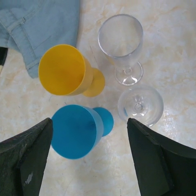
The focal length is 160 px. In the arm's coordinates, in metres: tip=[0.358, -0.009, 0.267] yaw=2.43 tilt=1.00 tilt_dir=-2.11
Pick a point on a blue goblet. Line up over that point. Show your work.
Blue goblet: at (76, 130)
Where the gripper would land: (119, 118)
Gap right in the picture ≈ -0.076 m
Gap up in the picture ≈ -0.024 m
Picture right, in the arm's axes = (cos(yaw), sin(yaw)) = (cos(2.43), sin(2.43)) = (-0.757, 0.653)
Picture up, in the arm's axes = (-sin(yaw), cos(yaw)) = (-0.653, -0.757)
Move = gap right × picture right + gap up × picture up = -0.076 × (-0.757, 0.653) + (-0.024) × (-0.653, -0.757) = (0.073, -0.031) m
New position = tip + move = (0.358, -0.009) + (0.073, -0.031) = (0.431, -0.040) m
Distance to move = √(0.073² + (-0.031)²) = 0.079 m
Lined up already (within 0.02 m)? 0.079 ≥ 0.02, so no
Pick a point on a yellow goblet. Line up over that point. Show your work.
Yellow goblet: at (64, 69)
Where the gripper would land: (119, 118)
Gap right in the picture ≈ -0.096 m
Gap up in the picture ≈ 0.096 m
Picture right, in the arm's axes = (cos(yaw), sin(yaw)) = (cos(2.43), sin(2.43)) = (-0.757, 0.653)
Picture up, in the arm's axes = (-sin(yaw), cos(yaw)) = (-0.653, -0.757)
Move = gap right × picture right + gap up × picture up = -0.096 × (-0.757, 0.653) + 0.096 × (-0.653, -0.757) = (0.010, -0.135) m
New position = tip + move = (0.358, -0.009) + (0.010, -0.135) = (0.368, -0.144) m
Distance to move = √(0.010² + (-0.135)²) = 0.135 m
Lined up already (within 0.02 m)? 0.135 ≥ 0.02, so no
